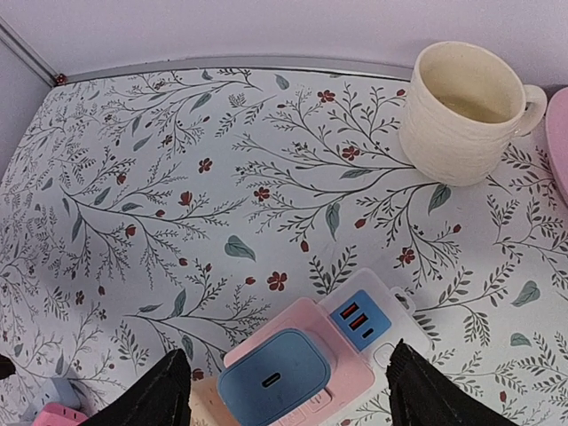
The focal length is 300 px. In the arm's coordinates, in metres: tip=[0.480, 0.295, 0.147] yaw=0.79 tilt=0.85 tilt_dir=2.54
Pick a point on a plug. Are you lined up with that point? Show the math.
Plug: pixel (361, 321)
Spot straight below the gripper: (293, 363)
Error right in the picture ≈ 0.028 m
Error up in the picture ≈ 0.015 m
Picture right, in the arm's axes = (cos(yaw), sin(yaw)) = (cos(0.79), sin(0.79)) = (0.704, 0.710)
Picture up, in the arm's axes = (-sin(yaw), cos(yaw)) = (-0.710, 0.704)
Move = error right × picture right + error up × picture up = 0.028 × (0.704, 0.710) + 0.015 × (-0.710, 0.704) = (0.009, 0.030) m
Goal = tip + move = (0.480, 0.295) + (0.009, 0.030) = (0.489, 0.325) m
Distance to move = √(0.009² + 0.030²) = 0.031 m
Lined up (within 0.02 m)? 0.031 ≥ 0.02, so no
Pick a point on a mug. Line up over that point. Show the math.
Mug: pixel (468, 102)
Spot straight below the gripper: (293, 363)
Error right in the picture ≈ 0.154 m
Error up in the picture ≈ 0.195 m
Picture right, in the arm's axes = (cos(yaw), sin(yaw)) = (cos(0.79), sin(0.79)) = (0.704, 0.710)
Picture up, in the arm's axes = (-sin(yaw), cos(yaw)) = (-0.710, 0.704)
Move = error right × picture right + error up × picture up = 0.154 × (0.704, 0.710) + 0.195 × (-0.710, 0.704) = (-0.030, 0.247) m
Goal = tip + move = (0.480, 0.295) + (-0.030, 0.247) = (0.450, 0.542) m
Distance to move = √((-0.030)² + 0.247²) = 0.249 m
Lined up already (within 0.02 m)? 0.249 ≥ 0.02, so no
